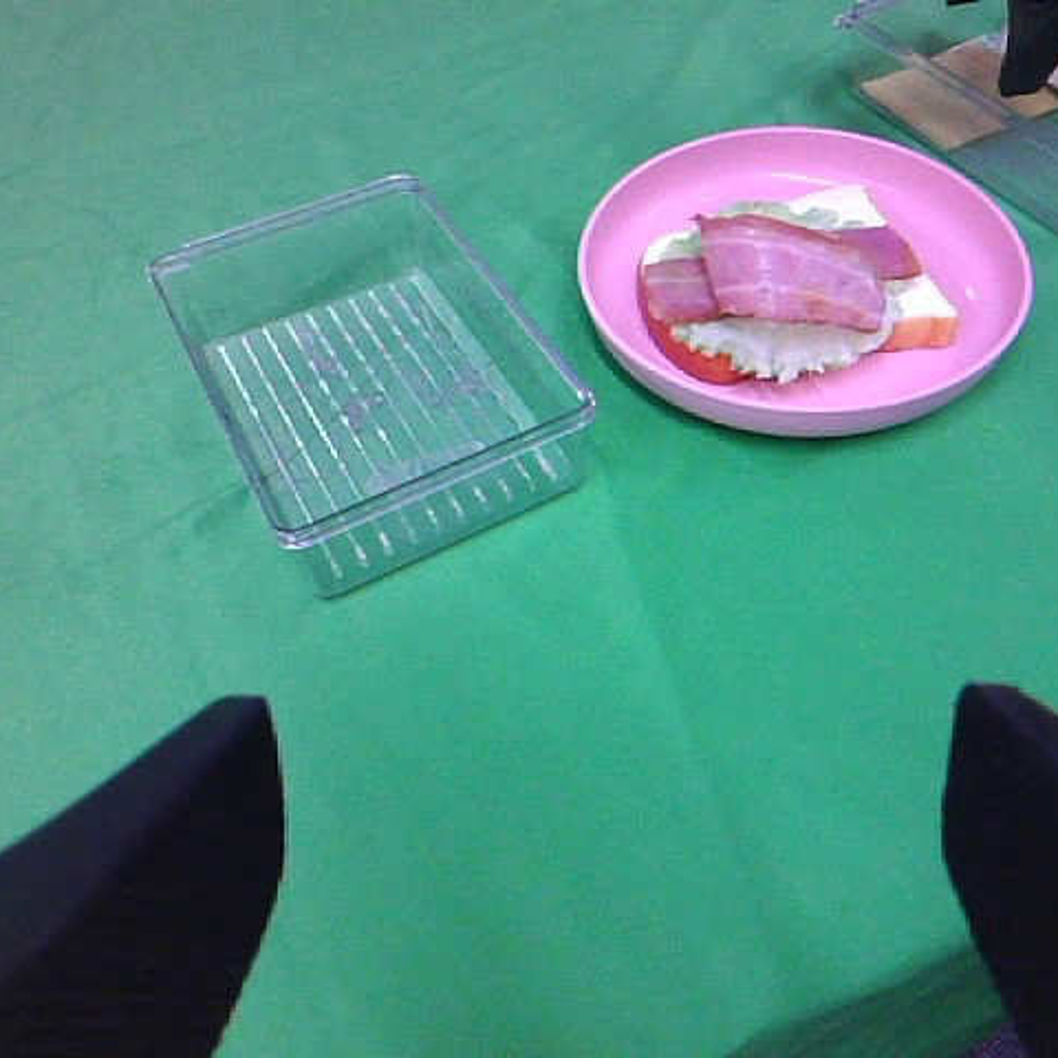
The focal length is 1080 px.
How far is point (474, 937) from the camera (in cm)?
34.6
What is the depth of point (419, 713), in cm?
39.7
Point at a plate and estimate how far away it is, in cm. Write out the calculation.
Location: (962, 236)
Edge pixels: (580, 281), (1030, 281)
Size in the image = 1030 − 580 = 450 px
True size ≈ 20.7 cm
Depth = focal length × true size / size in the image = 1080 × 20.7 / 450 = 49.7 cm
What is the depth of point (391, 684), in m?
0.41
